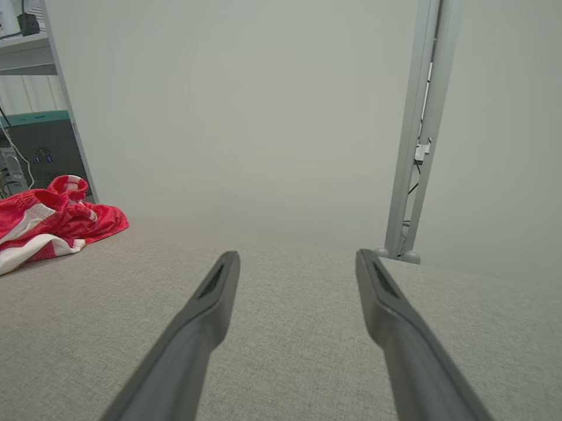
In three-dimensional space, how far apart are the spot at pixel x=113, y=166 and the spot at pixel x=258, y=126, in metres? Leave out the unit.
0.550
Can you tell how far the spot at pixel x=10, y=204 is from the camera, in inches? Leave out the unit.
14.7
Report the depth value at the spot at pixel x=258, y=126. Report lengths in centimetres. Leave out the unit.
71.4
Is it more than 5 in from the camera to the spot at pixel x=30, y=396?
yes
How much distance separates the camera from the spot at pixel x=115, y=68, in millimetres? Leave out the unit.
825
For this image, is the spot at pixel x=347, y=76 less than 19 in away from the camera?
no
